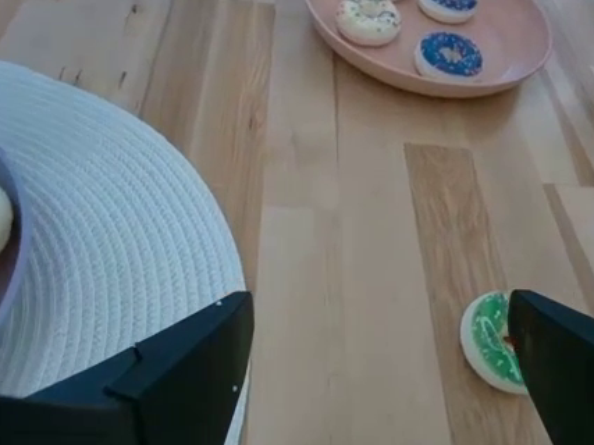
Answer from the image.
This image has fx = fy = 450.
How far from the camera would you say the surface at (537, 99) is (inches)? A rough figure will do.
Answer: About 13 inches.
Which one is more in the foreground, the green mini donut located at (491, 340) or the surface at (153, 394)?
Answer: The surface at (153, 394).
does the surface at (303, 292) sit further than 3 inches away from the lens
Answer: Yes.
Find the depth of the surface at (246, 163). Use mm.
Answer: About 265 millimetres.
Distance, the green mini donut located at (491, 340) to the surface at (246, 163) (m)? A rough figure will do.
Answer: About 0.16 metres.
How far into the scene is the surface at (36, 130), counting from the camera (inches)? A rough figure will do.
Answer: About 10 inches.
